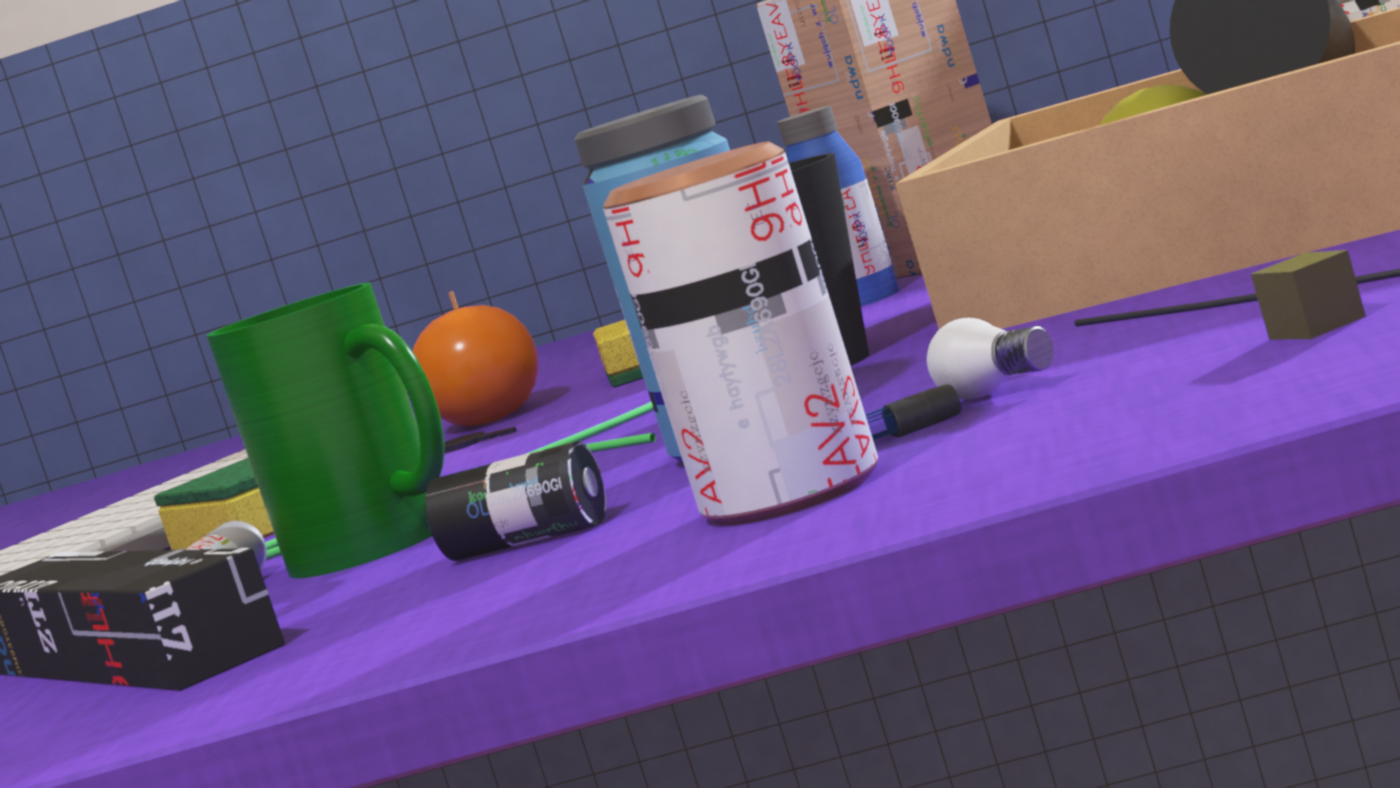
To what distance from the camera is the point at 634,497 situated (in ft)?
3.289

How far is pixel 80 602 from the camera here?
0.949m

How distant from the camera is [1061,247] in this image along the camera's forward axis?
1119 mm

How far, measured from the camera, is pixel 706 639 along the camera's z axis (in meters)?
0.791

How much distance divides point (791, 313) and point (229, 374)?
287 mm

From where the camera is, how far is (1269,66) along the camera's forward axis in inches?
45.34

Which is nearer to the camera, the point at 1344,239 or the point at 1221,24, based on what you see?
the point at 1344,239

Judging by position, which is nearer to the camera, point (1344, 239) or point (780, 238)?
point (780, 238)

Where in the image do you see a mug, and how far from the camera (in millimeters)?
(1255,39), 1154 millimeters

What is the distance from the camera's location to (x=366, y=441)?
1.043m

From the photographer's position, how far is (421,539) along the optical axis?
1055 mm

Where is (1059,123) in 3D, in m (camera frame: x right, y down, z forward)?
(0.183, -0.138, 1.300)

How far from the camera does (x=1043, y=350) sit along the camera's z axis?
37.61 inches

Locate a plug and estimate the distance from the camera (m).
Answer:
(914, 412), 0.949 m

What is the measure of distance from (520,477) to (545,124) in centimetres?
72.1

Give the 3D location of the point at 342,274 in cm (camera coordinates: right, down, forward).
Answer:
(-23.5, -7.9, 168.0)

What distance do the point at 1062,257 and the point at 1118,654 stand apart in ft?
2.001

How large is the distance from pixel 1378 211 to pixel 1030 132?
0.885ft

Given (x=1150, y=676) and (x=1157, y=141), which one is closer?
(x=1157, y=141)
